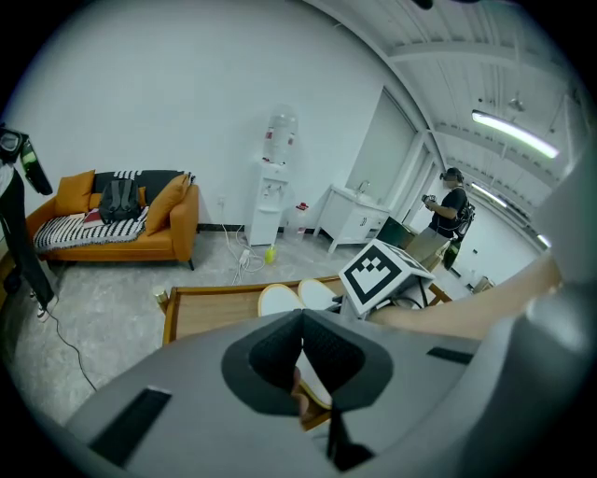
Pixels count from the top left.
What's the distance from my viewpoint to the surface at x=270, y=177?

It's roughly 1.15 m from the lens.

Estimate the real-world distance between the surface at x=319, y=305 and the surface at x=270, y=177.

roughly 1.13 m

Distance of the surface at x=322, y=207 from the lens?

Looks like 1.94 m.

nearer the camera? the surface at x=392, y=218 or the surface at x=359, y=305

Going with the surface at x=359, y=305.

